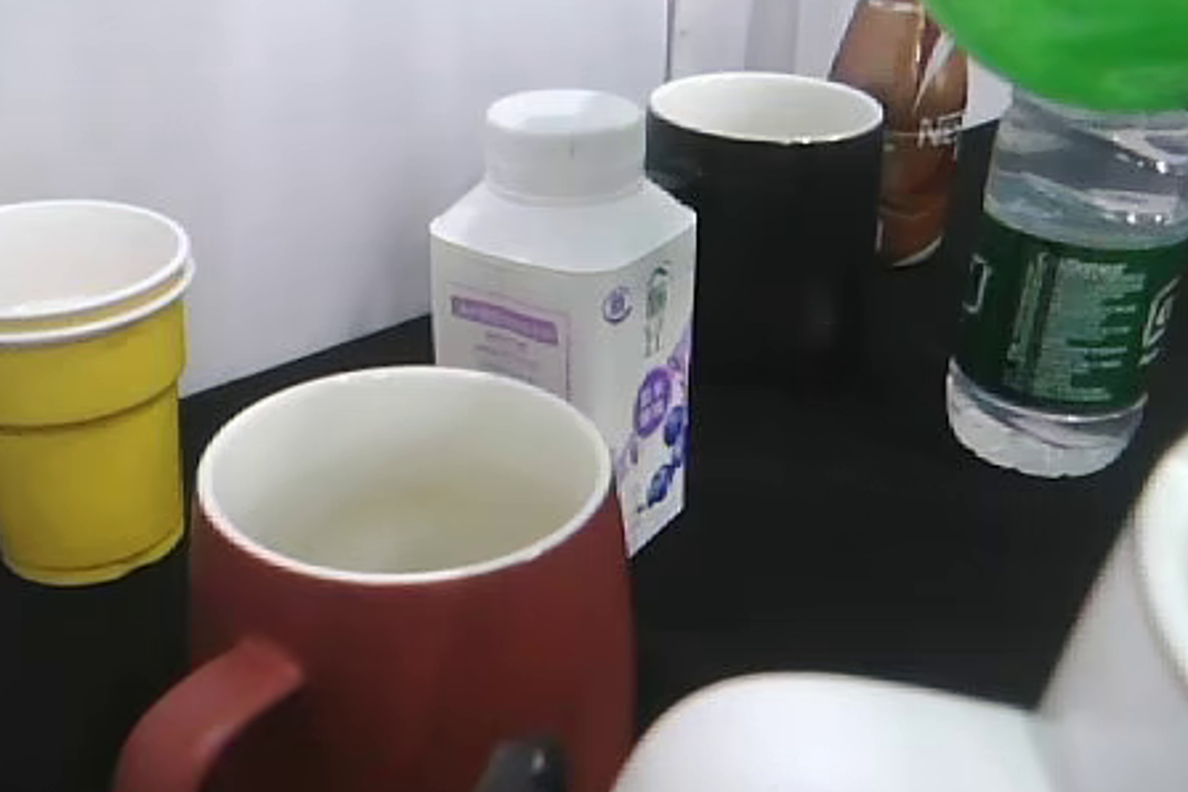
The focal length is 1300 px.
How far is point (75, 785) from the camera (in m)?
0.277
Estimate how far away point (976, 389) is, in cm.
39.5
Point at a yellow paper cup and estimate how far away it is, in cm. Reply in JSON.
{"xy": [57, 386], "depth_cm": 30.6}
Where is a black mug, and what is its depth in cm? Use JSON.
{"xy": [766, 200], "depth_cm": 41.8}
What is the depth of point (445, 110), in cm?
46.5
